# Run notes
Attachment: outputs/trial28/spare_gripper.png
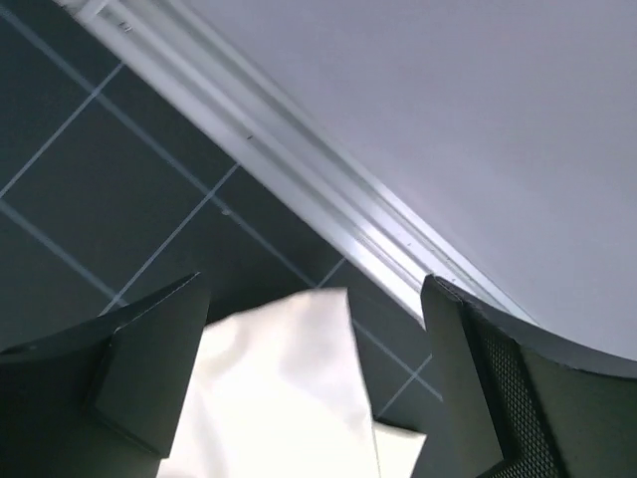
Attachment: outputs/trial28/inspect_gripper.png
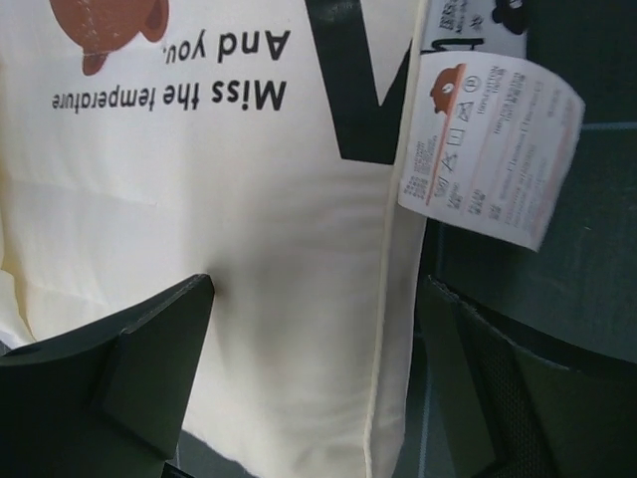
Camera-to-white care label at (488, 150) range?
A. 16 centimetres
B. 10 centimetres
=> B
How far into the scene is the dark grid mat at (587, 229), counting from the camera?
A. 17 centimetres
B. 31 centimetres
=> A
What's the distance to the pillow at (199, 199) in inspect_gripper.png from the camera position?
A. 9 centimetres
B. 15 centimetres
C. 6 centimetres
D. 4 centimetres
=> B
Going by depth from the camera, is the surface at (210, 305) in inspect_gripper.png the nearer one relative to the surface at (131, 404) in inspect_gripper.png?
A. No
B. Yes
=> A
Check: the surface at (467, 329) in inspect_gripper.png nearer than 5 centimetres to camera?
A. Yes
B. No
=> B
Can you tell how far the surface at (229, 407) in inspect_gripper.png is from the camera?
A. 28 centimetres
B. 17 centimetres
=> B
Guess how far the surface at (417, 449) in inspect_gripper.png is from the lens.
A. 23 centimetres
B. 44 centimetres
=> A
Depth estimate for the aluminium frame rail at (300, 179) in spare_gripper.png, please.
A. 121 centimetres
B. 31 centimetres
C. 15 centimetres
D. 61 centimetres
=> B
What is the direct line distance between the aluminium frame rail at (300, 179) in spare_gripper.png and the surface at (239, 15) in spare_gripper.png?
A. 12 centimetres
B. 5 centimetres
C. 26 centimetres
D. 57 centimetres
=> A
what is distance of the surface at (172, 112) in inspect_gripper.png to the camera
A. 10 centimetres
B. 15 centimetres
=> B
